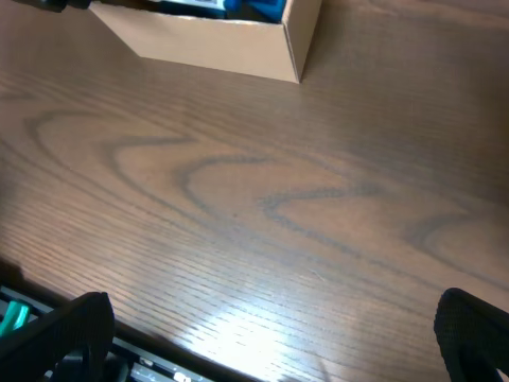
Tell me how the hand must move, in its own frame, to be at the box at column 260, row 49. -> 11 mm to the left, 58 mm up, 253 mm forward
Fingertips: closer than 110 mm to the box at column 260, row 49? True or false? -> false
